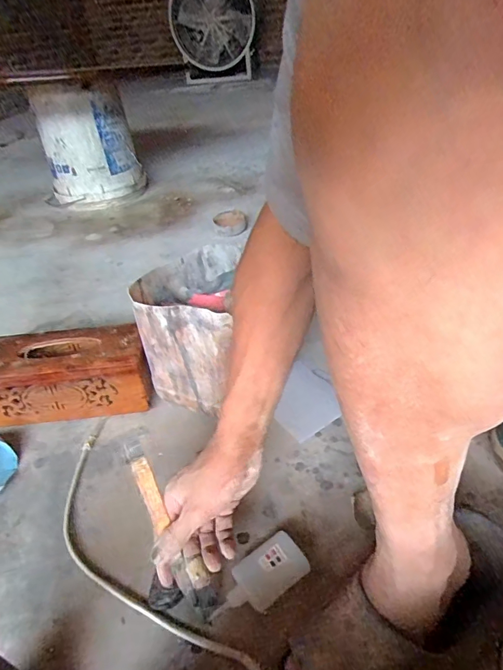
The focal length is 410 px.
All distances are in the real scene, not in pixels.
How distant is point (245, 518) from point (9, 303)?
74.1 cm

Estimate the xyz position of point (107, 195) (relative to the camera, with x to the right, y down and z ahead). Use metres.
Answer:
(-0.463, -0.451, 1.336)

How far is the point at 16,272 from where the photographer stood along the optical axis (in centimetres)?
105.3

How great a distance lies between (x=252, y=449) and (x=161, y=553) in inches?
5.20

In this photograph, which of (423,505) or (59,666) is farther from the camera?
(59,666)

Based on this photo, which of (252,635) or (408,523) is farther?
(252,635)

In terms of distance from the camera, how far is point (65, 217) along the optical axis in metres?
1.280

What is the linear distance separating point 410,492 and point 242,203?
114.4 cm

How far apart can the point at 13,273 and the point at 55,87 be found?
20.17 inches

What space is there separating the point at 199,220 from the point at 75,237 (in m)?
0.359

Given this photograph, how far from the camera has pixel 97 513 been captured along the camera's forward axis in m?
0.510

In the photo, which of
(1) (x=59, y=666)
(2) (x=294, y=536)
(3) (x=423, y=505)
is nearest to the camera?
(3) (x=423, y=505)

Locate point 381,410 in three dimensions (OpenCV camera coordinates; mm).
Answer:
(65, 38, 208)

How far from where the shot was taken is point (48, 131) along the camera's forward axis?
1213 mm

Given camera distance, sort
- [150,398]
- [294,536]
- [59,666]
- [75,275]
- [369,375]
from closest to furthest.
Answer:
1. [369,375]
2. [59,666]
3. [294,536]
4. [150,398]
5. [75,275]

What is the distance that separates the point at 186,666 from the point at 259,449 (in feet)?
0.674

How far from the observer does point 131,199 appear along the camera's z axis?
4.489ft

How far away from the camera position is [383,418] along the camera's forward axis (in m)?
0.213

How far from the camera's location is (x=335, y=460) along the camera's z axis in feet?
1.810

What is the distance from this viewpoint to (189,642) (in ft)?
1.299

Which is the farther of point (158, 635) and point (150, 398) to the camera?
point (150, 398)

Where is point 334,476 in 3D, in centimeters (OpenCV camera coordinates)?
(10.6, 18.2, 53.2)

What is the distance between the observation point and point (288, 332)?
1.303 feet
